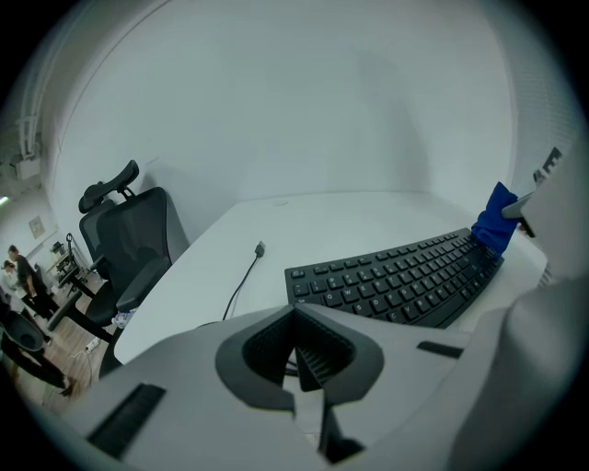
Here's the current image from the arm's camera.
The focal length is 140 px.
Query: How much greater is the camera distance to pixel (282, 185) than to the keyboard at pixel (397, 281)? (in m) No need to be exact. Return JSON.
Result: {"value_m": 0.39}
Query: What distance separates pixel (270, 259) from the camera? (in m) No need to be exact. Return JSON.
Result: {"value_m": 0.23}
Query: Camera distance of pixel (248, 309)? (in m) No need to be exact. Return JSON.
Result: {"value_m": 0.16}
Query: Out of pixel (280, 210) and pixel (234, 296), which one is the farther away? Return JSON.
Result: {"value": "pixel (280, 210)"}
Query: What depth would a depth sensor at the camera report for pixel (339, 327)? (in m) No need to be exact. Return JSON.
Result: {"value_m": 0.07}
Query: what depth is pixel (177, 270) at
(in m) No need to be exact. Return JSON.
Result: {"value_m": 0.23}
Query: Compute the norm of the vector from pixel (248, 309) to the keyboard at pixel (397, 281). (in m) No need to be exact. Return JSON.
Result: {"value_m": 0.18}
